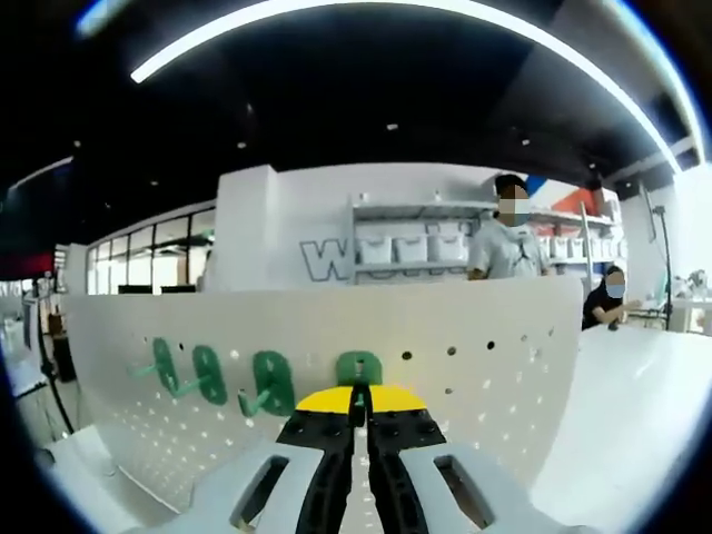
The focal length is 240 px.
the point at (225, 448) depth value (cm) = 13
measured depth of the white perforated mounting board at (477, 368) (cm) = 12
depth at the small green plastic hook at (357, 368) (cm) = 12
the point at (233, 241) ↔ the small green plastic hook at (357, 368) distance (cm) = 275
